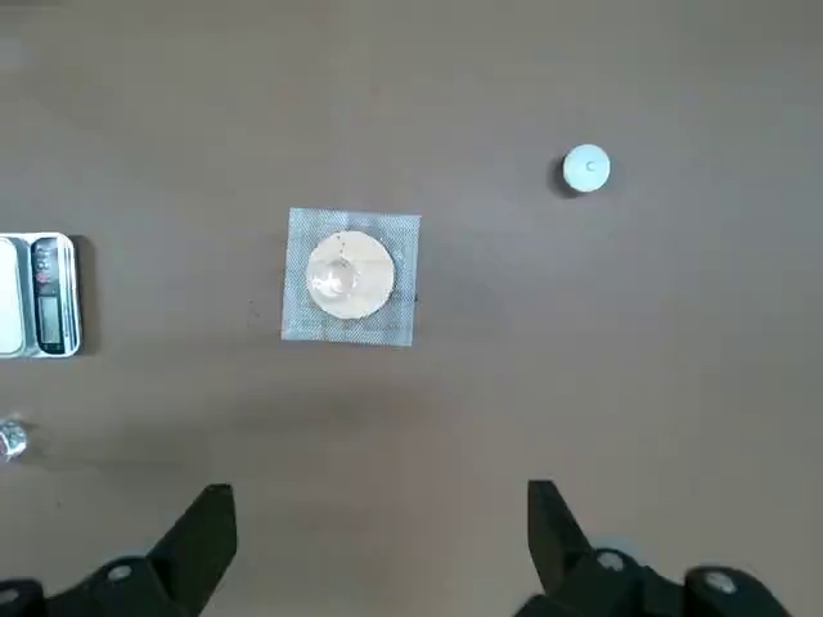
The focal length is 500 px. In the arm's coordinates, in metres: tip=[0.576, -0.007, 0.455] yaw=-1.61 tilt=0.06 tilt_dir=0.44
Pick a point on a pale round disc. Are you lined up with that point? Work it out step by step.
Pale round disc: pixel (350, 270)
Where the gripper would land: (418, 332)
Error right in the picture ≈ -0.061 m
Error up in the picture ≈ 0.073 m
Picture right, in the arm's axes = (cos(yaw), sin(yaw)) = (cos(-1.61), sin(-1.61)) = (-0.039, -0.999)
Picture up, in the arm's axes = (-sin(yaw), cos(yaw)) = (0.999, -0.039)
Move = error right × picture right + error up × picture up = -0.061 × (-0.039, -0.999) + 0.073 × (0.999, -0.039) = (0.075, 0.058) m
Target = tip + move = (0.576, -0.007) + (0.075, 0.058) = (0.651, 0.051) m
Length of the move = √(0.075² + 0.058²) = 0.095 m
Lined up (within 0.02 m)? 0.095 ≥ 0.02, so no
